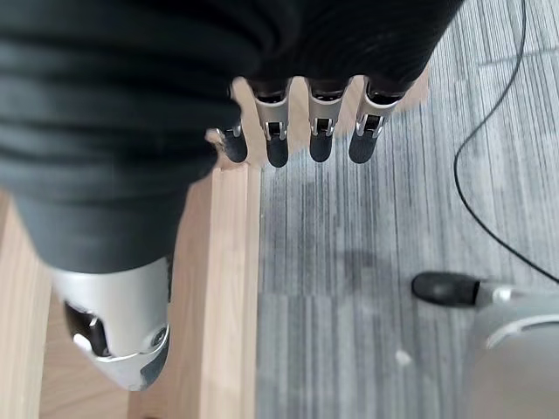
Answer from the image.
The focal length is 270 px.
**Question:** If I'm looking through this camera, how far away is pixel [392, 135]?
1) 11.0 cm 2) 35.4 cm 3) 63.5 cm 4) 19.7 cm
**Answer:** 3

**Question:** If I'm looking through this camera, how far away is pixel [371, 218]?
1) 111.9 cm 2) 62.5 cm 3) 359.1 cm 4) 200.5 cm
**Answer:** 2

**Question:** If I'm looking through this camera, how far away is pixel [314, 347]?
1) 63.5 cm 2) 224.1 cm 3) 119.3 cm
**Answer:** 1

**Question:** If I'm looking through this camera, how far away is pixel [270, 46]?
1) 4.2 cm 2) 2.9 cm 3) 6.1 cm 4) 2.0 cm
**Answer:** 3

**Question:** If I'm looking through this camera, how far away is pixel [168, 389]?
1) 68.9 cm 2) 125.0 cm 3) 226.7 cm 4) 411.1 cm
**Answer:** 1

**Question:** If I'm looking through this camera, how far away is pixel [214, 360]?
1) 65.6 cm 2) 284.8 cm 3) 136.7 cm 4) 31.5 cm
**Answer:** 1

